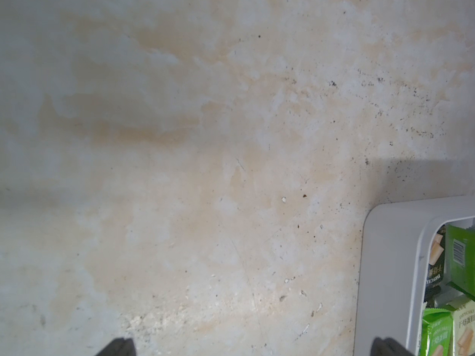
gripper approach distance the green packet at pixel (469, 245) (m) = 0.139
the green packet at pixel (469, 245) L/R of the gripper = right
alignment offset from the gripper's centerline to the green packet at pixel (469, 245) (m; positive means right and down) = [0.223, 0.067]
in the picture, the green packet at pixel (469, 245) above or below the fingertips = above
